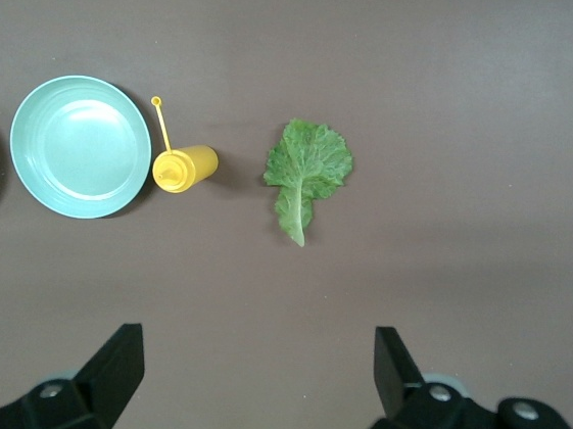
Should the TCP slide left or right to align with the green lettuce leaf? right
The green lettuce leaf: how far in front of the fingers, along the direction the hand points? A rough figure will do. around 0.40m
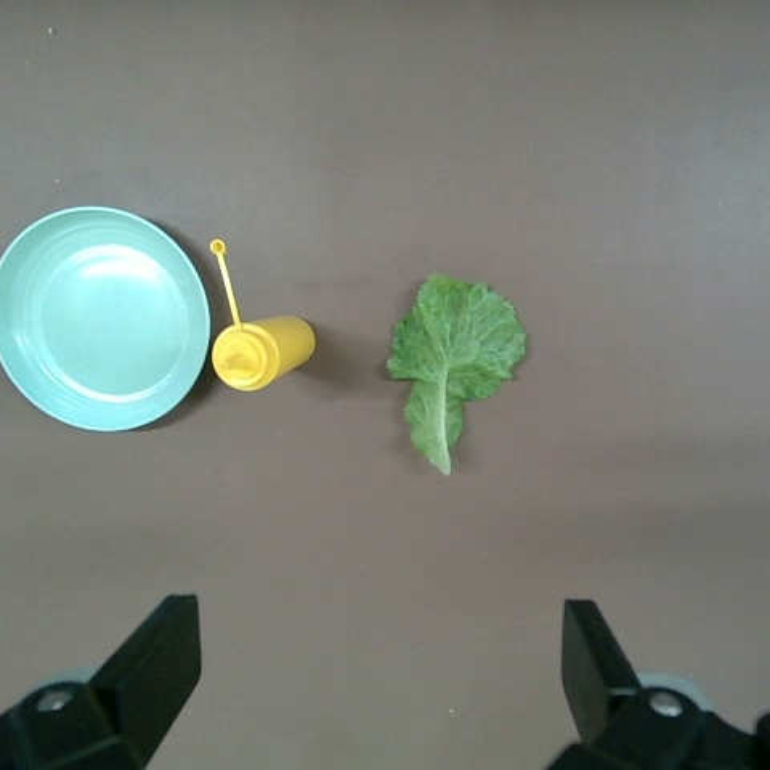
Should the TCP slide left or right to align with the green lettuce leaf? right
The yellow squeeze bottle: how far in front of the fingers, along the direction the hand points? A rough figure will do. around 0.27m
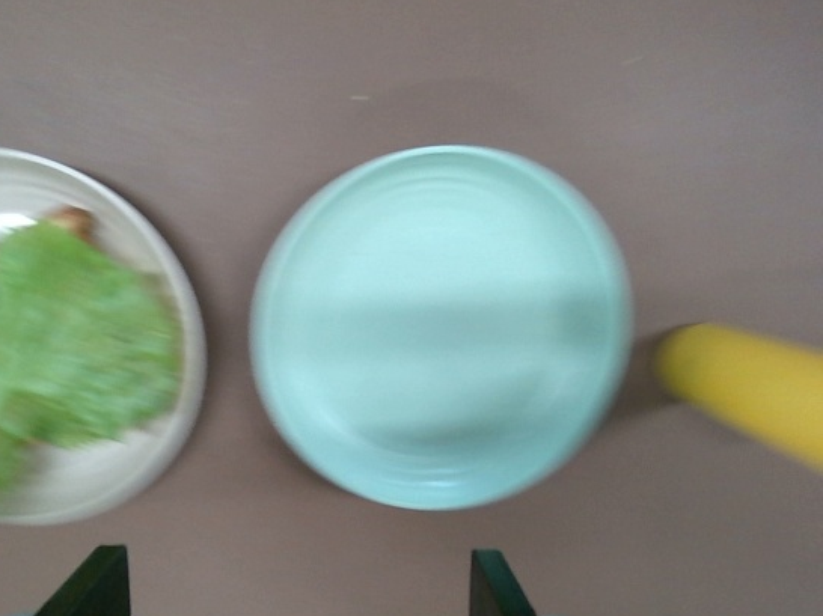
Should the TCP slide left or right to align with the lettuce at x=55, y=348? left
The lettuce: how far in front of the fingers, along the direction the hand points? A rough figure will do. around 0.13m
